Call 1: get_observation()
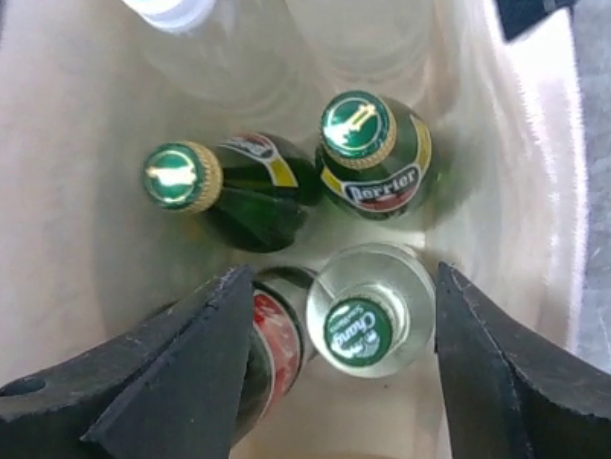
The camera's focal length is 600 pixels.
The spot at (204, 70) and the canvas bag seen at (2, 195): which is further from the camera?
The spot at (204, 70).
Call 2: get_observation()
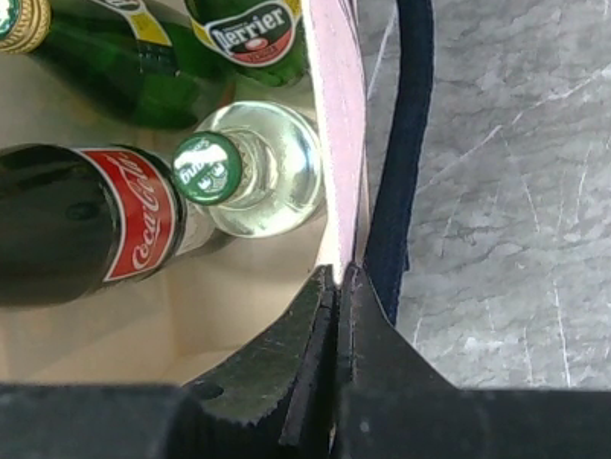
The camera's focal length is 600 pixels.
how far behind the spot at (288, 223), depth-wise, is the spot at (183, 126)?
6.4 cm.
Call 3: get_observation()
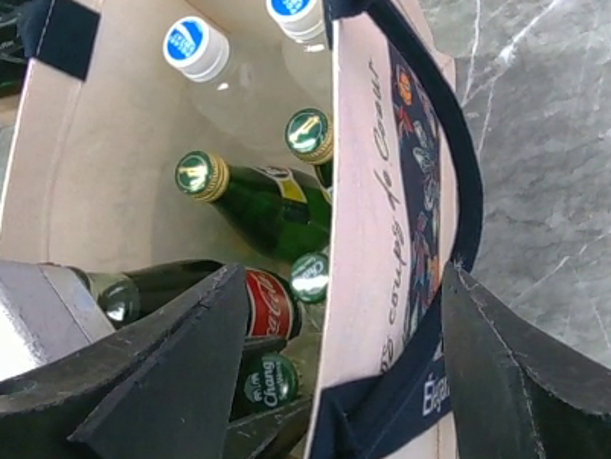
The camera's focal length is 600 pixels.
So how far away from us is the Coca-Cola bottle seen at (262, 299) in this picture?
34.1 cm.
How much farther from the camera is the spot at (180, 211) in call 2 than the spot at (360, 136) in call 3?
4.6 cm.
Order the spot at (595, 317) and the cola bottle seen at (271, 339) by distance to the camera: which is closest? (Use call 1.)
The cola bottle seen at (271, 339).
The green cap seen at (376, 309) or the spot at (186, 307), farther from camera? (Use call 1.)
The green cap seen at (376, 309).
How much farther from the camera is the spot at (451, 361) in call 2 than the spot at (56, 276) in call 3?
15.9 cm.
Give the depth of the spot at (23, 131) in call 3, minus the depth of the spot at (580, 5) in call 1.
-6.8 cm.
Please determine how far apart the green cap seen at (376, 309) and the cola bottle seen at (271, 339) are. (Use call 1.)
4.6 cm.
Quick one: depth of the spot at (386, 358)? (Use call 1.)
24.6 cm.
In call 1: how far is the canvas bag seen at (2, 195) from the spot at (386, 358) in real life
15.3 cm.
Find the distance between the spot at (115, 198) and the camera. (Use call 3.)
35.4 cm.
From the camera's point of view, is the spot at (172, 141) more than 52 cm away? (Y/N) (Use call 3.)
N.
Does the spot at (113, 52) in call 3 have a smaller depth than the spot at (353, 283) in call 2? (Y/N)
N.
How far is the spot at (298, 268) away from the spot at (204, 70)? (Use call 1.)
15.8 cm.
